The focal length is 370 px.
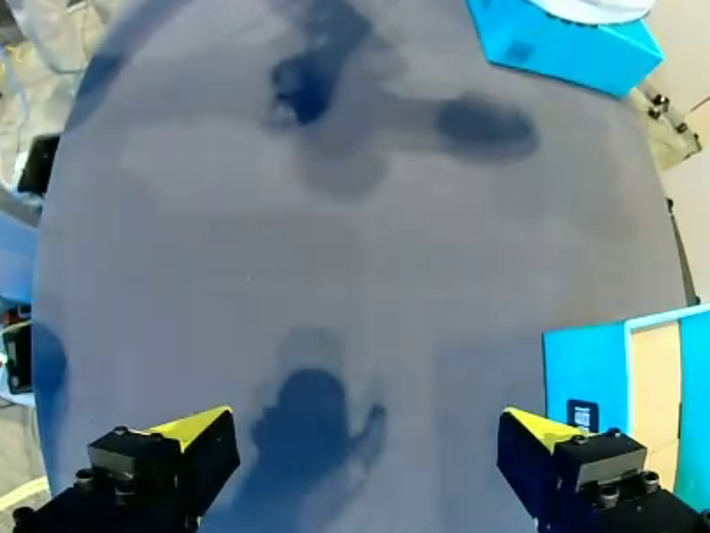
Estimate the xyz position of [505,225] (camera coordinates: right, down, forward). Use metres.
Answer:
(0.184, -0.052, 0.423)

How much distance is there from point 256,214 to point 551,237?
36.2cm

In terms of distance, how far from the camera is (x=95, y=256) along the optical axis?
1.195 ft

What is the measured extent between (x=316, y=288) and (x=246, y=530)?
0.286m

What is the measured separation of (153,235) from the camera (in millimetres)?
378

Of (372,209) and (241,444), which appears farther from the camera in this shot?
(372,209)

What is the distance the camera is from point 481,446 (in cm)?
36.4

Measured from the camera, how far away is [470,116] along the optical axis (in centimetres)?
45.3

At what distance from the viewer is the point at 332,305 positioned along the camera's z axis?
0.382 meters

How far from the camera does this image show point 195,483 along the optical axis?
0.249 feet

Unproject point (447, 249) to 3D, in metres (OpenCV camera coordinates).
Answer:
(0.105, -0.019, 0.409)

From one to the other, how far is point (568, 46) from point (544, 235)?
30.7 centimetres

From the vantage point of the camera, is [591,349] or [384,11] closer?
[591,349]

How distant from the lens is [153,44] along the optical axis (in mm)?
438

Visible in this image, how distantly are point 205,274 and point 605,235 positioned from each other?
0.525 metres

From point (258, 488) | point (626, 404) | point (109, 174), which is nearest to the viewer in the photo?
point (626, 404)

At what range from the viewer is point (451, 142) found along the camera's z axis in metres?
0.440

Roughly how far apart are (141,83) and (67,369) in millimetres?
396

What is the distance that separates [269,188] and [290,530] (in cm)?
38.3

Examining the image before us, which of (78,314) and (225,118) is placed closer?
(78,314)

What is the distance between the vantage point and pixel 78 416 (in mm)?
321

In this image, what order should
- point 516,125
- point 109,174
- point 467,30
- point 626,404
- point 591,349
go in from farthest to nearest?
1. point 467,30
2. point 516,125
3. point 109,174
4. point 591,349
5. point 626,404

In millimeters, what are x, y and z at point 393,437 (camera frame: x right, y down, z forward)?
(40, 180, 358)
